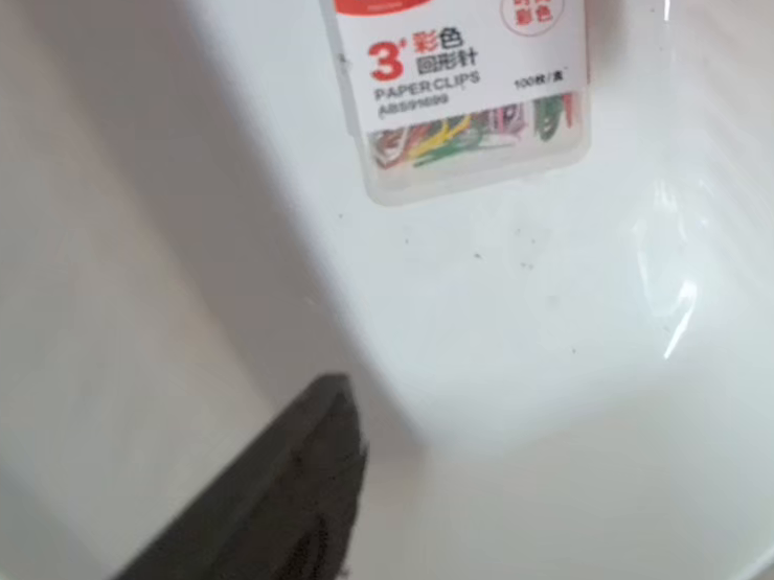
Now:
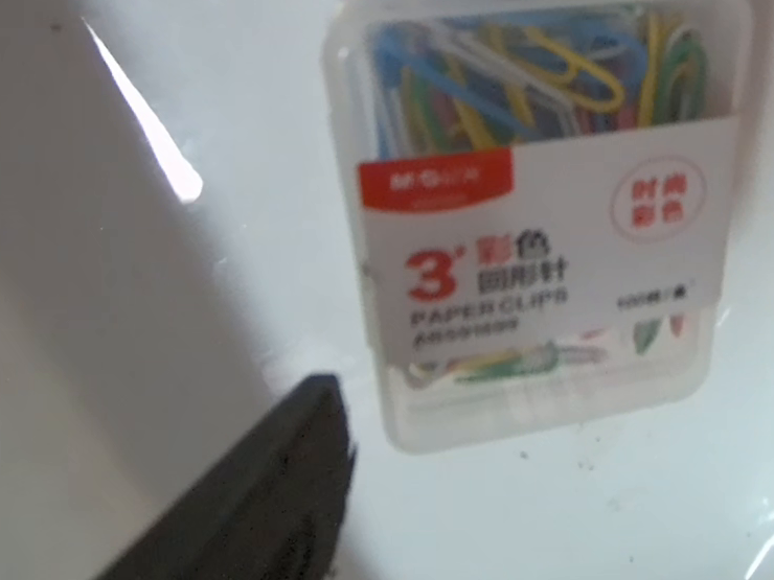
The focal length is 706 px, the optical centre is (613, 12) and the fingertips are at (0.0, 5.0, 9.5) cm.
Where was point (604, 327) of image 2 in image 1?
[509, 104]
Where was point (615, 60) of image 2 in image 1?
out of view
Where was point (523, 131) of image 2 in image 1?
out of view
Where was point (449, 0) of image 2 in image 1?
out of view
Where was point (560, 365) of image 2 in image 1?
[484, 141]
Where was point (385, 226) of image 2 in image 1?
[351, 25]
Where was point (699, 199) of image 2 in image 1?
[560, 4]
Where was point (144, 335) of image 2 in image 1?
[186, 148]
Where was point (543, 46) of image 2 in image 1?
out of view
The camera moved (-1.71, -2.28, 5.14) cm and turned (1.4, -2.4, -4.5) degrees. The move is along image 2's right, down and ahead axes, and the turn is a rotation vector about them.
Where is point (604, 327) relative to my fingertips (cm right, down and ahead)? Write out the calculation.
Same point in image 1: (509, 104)
Lens distortion: small
With the camera's turn undone = (509, 104) rotated by (-1.4, 2.4, 4.5) degrees = (531, 114)
Parallax in y = 114 - 327 = -213 px
Pixels from centre = 114 - 12 = 102 px
Depth = (focal length * move down - pixels from centre * move ahead) / parallax = (706 * (-2.28) - 102 * 5.14) / (-213) = (-1609.68 - 524.28) / (-213) = -2133.96 / (-213) = 10.0 cm
Right of the camera: about -0.1 cm
Down from the camera: about 4.2 cm
Offset = (right, down, depth) - fingertips = (-0.1, 4.2, 10.0) - (0.0, 5.0, 9.5) = (-0.1, -0.8, 0.5) cm
Would closing now pinch that exact spot? maybe
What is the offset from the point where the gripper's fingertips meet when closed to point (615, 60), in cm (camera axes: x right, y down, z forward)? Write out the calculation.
Same point in image 1: out of view, so can't triangulate
Estimated depth: about 8.8 cm
Right of the camera = (x - centre x) * depth / focal length = (615 - 613) * 8.8 / 706 = 0.0 cm
Down from the camera = (y - centre y) * depth / focal length = (60 - 12) * 8.8 / 706 = 0.6 cm
Offset = (right, down, depth) - fingertips = (0.0, 0.6, 8.8) - (0.0, 5.0, 9.5) = (0.0, -4.4, -0.7) cm
Would closing now pinch that exact spot? no
